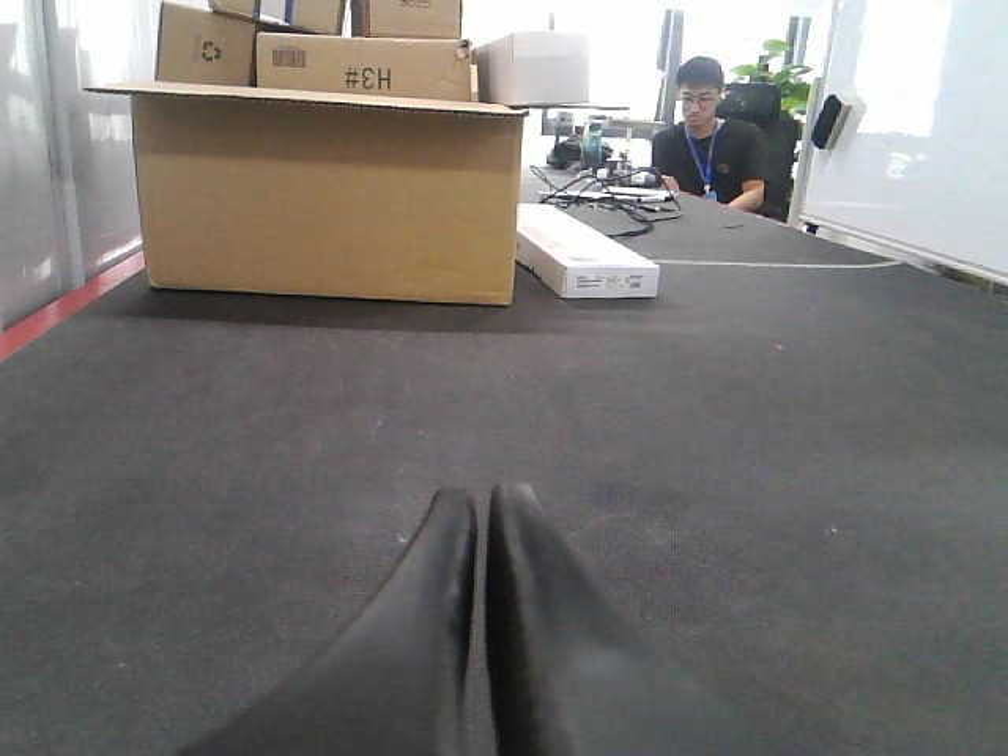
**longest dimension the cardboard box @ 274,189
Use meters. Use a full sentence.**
The span of the cardboard box @ 274,189 along its longest direction is 0.446 metres.

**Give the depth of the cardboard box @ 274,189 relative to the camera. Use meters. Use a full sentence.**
The camera's distance to the cardboard box @ 274,189 comes out to 0.929 metres.

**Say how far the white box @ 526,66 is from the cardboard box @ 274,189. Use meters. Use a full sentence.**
The actual distance between the white box @ 526,66 and the cardboard box @ 274,189 is close to 0.328 metres.

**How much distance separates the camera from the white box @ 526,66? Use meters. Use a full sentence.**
From the lens, the white box @ 526,66 is about 0.839 metres away.

